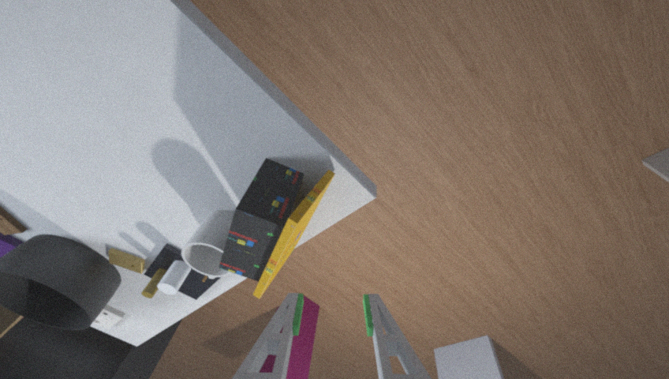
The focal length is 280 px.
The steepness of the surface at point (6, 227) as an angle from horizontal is 0 deg.
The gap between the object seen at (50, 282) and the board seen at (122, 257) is 1.0 centimetres.
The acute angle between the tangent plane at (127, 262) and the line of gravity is 89 deg.
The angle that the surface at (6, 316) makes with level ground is 90 deg.
